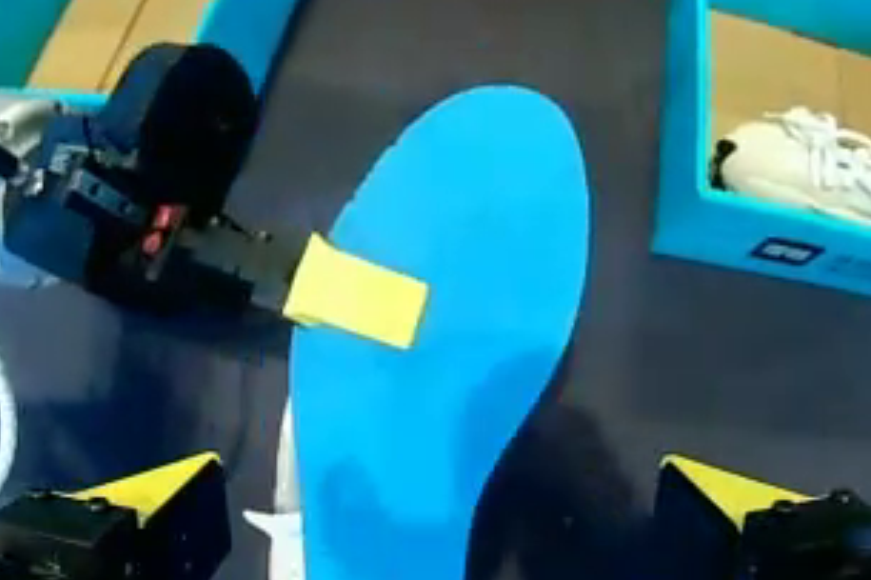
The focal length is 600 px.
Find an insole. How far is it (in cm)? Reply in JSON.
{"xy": [469, 204], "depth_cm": 20.2}
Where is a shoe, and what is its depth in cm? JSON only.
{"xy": [792, 158], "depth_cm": 45.8}
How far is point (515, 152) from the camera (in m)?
0.21
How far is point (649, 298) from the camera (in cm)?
50.9
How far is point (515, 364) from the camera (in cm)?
18.4
